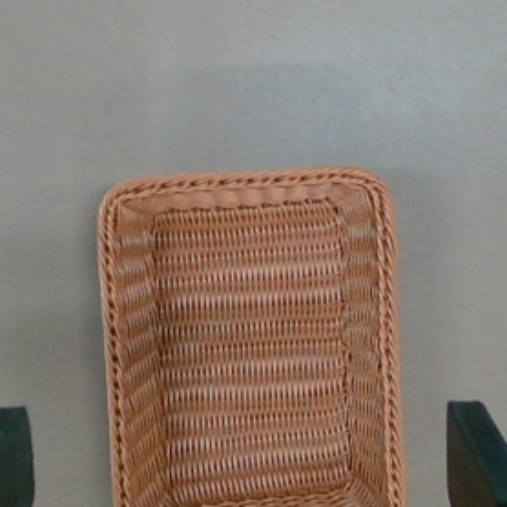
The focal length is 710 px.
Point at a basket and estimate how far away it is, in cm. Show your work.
Position in the image: (248, 285)
Edge pixels: (107, 380), (397, 365)
Size in the image = √((397 - 107)² + (380 - 365)²) = 290 px
Actual size ≈ 24.3 cm
Distance = focal length · actual size / size in the image = 710 · 24.3 / 290 = 59.5 cm
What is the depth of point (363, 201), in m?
0.608
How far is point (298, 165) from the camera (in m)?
0.648
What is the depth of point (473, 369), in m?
0.657
